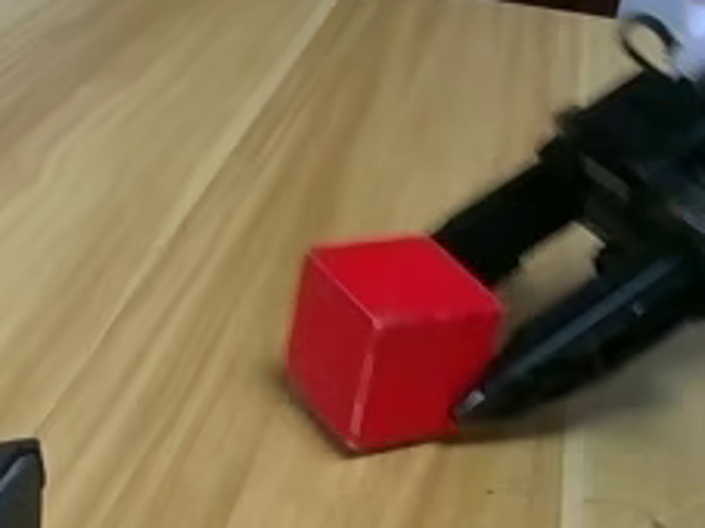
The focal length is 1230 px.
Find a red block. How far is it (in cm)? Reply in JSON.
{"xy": [399, 324], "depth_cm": 31.2}
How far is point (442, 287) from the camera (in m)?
0.329
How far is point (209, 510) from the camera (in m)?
0.307
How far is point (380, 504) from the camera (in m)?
0.318
